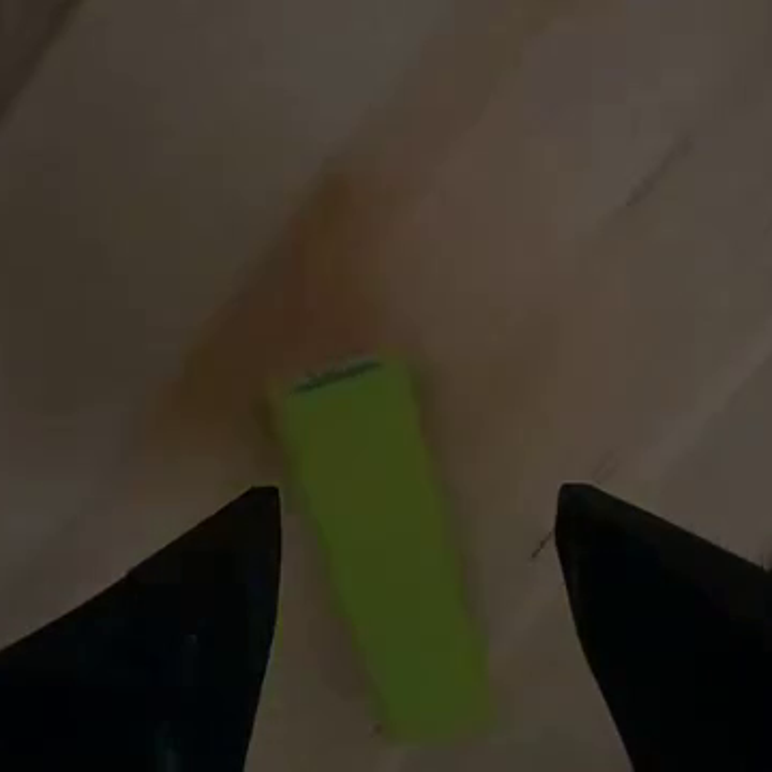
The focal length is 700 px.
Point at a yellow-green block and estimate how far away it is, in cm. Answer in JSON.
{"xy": [348, 414], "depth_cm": 13.0}
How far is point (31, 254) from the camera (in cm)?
12.8
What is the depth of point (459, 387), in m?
0.145
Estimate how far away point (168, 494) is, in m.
0.145
